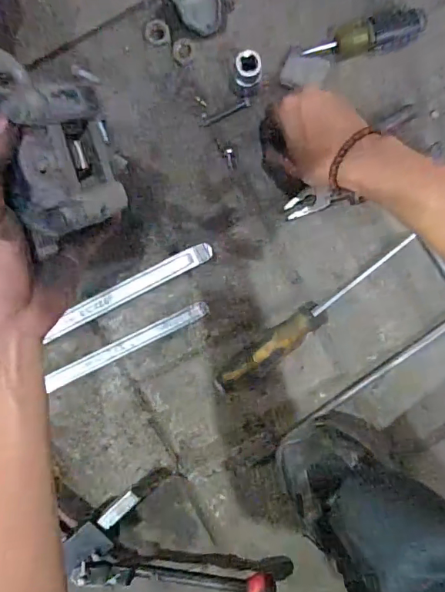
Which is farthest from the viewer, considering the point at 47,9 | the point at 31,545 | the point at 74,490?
the point at 74,490

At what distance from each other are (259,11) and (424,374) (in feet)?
1.45

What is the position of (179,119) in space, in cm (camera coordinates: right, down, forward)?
(-4.6, -19.0, 48.5)

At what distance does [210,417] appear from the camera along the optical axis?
50.4 cm

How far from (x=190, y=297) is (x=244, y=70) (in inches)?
9.32

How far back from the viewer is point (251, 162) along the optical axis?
49.0cm

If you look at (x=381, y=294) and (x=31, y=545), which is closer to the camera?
(x=31, y=545)

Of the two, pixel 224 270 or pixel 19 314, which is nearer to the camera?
pixel 19 314

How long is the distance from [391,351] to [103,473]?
34.6cm

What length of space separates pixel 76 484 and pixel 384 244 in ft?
1.40

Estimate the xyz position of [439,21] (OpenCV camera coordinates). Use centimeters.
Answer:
(23.8, -30.2, 49.5)

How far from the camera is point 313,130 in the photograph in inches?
15.58

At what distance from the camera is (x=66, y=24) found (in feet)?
1.47

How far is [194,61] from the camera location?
47.9cm

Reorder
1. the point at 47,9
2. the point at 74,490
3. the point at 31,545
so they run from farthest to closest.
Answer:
the point at 74,490, the point at 47,9, the point at 31,545

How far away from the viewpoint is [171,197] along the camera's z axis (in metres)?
0.49

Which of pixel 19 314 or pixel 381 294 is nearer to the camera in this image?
pixel 19 314

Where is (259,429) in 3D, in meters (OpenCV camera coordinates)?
(0.041, 0.150, 0.505)

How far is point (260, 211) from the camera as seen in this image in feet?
1.61

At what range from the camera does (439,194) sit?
33.2 centimetres

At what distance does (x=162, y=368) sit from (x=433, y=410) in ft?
1.04

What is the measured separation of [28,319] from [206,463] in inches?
12.09

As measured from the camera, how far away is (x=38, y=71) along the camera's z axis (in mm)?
449
